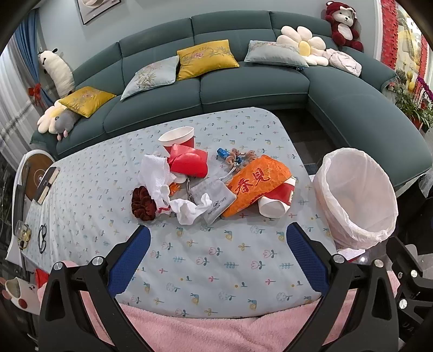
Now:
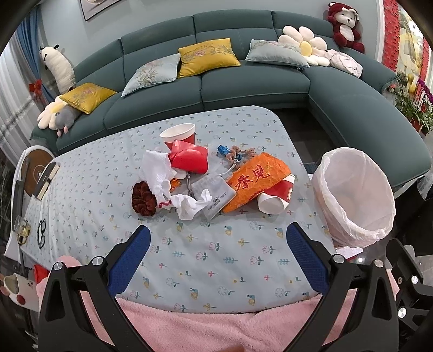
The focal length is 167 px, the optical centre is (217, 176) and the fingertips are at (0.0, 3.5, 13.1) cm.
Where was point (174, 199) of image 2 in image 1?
[173, 204]
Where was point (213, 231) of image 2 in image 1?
[214, 236]
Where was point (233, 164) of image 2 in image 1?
[233, 167]
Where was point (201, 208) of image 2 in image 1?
[201, 212]
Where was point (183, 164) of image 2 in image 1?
[183, 168]
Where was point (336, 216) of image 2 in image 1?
[338, 219]
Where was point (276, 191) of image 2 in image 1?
[277, 194]
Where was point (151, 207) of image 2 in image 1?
[150, 212]
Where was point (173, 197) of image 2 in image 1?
[172, 202]
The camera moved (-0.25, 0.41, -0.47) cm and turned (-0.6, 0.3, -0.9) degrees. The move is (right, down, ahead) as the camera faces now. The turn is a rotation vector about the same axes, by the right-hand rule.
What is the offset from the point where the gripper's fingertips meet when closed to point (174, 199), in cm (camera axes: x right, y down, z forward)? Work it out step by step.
Match in image 1: (173, 204)
Lens distortion: small
Corrected for the turn = (173, 204) rotated by (0.6, -0.3, 0.9) degrees = (172, 202)
Disparity in y = 202 − 199 = 3 px, too small to triangulate
Estimated depth ≈ 28.0 cm
Right of the camera ≈ -7.3 cm
Down from the camera ≈ 4.0 cm
From the fingertips = (right, down, depth) − fingertips = (-7.3, 4.0, 28.0) − (0.0, 3.5, 13.1) = (-7.3, 0.5, 14.9) cm
Between the fingers? no
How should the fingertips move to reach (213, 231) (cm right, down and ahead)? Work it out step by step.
Match in image 1: (214, 236)
Lens distortion: small
Corrected for the turn = (214, 236) rotated by (0.6, -0.3, 0.9) degrees = (212, 234)
Disparity in y = 234 − 231 = 3 px, too small to triangulate
Estimated depth ≈ 30.5 cm
Right of the camera ≈ -0.6 cm
Down from the camera ≈ 10.5 cm
From the fingertips = (right, down, depth) − fingertips = (-0.6, 10.5, 30.5) − (0.0, 3.5, 13.1) = (-0.6, 7.0, 17.4) cm
Between the fingers? no
